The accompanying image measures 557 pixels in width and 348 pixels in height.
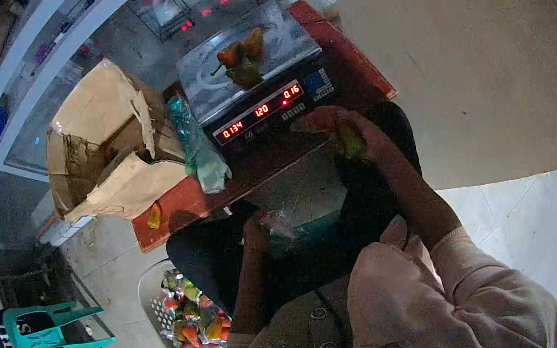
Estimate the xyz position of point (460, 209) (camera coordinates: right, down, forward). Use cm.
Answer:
(77.5, 17.3, 86.5)

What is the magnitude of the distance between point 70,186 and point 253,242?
1.856ft

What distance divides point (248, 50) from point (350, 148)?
0.330 meters

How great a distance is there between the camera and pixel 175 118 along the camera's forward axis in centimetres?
60.3

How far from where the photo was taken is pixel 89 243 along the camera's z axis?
129.0 cm

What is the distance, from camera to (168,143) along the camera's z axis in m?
0.564

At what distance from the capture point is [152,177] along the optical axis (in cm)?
51.2

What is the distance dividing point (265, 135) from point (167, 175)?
0.255 m

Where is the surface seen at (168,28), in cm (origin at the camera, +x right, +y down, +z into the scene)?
(-157.6, -206.4, 292.8)

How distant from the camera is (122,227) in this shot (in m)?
1.317

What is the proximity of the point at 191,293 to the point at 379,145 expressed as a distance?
0.709 m

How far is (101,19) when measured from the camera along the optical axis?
0.434 meters

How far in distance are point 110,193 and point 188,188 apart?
8.65 inches

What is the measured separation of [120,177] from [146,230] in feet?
0.955

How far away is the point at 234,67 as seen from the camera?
1.808ft

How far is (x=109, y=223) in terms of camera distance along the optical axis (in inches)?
50.83

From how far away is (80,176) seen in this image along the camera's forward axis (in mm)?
608

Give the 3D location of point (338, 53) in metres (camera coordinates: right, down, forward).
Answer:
(0.167, -0.325, 0.622)
